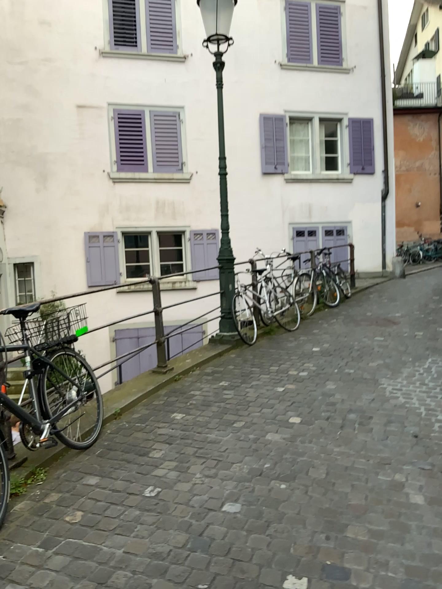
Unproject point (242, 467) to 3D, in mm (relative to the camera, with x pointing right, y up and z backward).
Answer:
(118, -1042, -2951)

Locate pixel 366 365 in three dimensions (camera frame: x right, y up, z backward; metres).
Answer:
(1.41, -0.71, -4.83)

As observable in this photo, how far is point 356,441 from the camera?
10.6 ft

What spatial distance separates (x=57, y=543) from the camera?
7.51 feet

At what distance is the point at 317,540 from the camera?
2.24 m

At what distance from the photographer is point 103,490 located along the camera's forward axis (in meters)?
2.72

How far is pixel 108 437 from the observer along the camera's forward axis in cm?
342

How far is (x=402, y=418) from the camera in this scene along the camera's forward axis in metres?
3.56

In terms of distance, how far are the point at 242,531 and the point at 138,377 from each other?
106 inches

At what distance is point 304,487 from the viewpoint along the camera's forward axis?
2.69 m

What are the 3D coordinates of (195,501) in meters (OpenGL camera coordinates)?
(-0.14, -1.10, -2.59)

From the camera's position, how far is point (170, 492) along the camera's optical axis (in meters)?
2.68

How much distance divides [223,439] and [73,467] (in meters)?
0.98

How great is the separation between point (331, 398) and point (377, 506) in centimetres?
157

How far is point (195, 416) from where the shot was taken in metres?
3.78

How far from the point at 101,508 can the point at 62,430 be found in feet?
3.38
